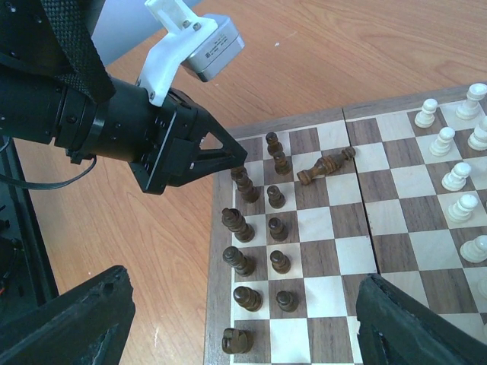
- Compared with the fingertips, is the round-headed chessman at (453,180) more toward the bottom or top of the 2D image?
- top
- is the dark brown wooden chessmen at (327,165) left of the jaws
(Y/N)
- N
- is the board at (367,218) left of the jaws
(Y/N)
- N
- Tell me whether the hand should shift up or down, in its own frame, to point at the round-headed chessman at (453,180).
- down
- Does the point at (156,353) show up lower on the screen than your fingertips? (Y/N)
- Y
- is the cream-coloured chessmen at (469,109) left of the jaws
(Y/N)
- N
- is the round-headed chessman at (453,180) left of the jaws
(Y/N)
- N
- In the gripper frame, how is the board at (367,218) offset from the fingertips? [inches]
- right by 4.1in, down by 2.9in and forward by 5.6in
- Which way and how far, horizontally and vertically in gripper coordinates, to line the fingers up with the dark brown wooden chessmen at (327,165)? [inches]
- right by 2.9in and down by 1.6in
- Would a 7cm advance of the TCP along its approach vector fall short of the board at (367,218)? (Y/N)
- Y
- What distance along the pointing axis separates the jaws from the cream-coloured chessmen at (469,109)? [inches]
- about 7.9in
